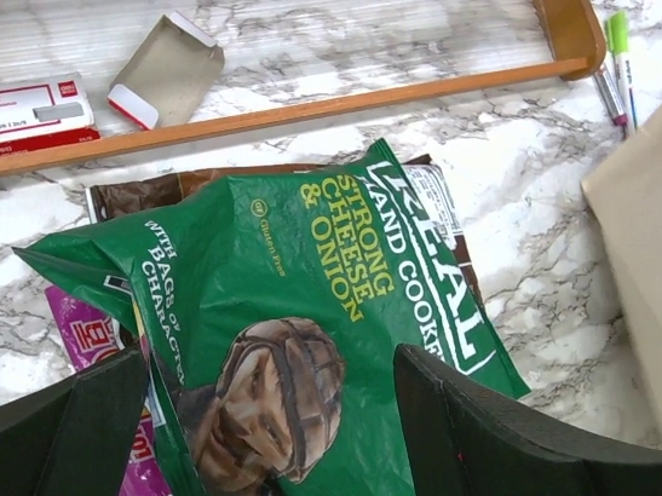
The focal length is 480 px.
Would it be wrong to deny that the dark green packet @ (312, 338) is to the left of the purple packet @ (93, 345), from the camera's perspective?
no
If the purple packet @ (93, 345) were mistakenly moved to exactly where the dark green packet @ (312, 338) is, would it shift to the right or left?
right
